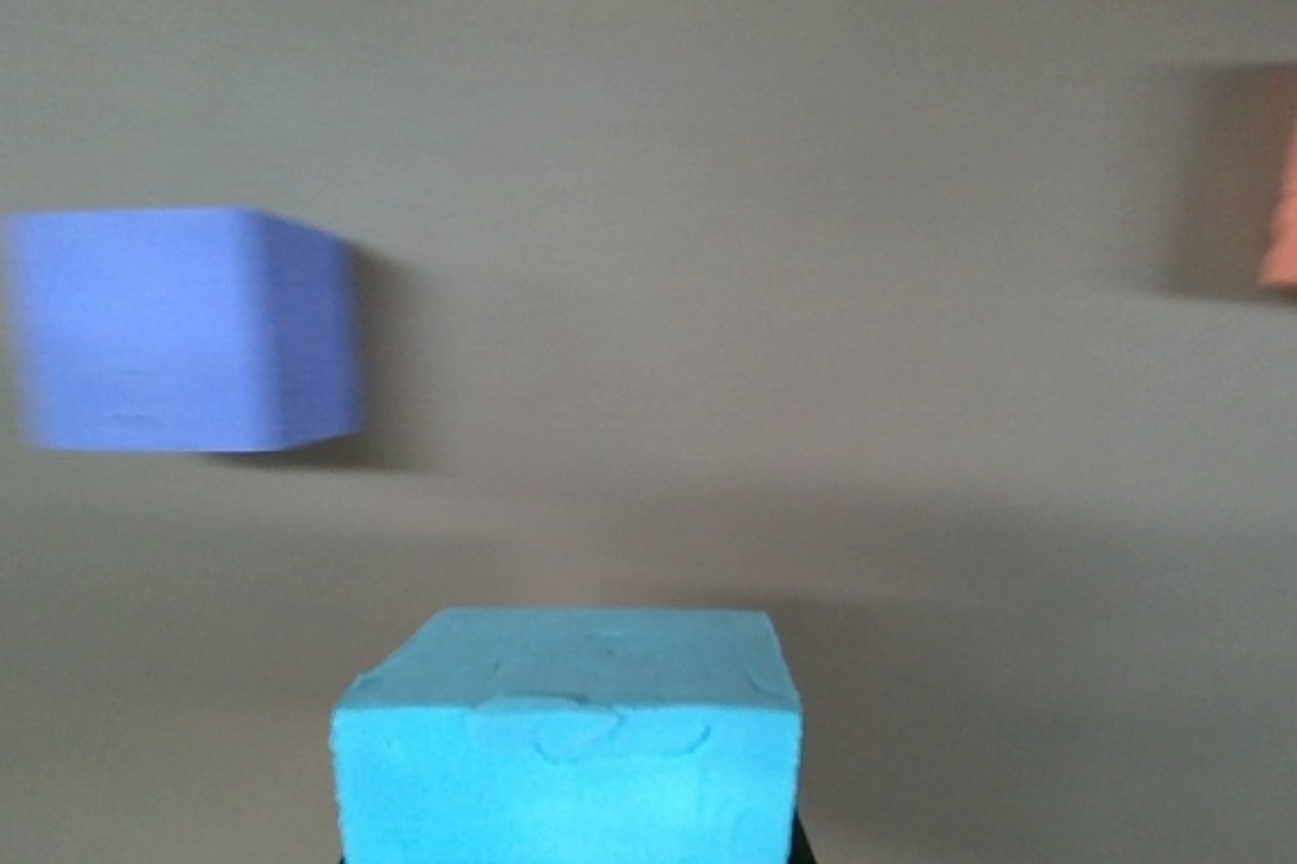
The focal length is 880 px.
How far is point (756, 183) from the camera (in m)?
0.259
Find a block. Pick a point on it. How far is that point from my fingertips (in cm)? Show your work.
Where the fingertips would meet: pixel (597, 826), depth ≈ 16.4 cm
Block: pixel (567, 781), depth ≈ 11.6 cm
Forward = object depth - fingertip depth = 11.6 - 16.4 = -4.8 cm
Right of the fingertips ≈ -0.1 cm
Down from the fingertips ≈ -2.4 cm
Total distance = sqrt(forward^2 + right^2 + down^2) = sqrt((-4.8)^2 + (-0.1)^2 + (-2.4)^2) = 5.4 cm
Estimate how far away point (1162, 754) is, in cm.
28.3
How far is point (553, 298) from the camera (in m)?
0.269
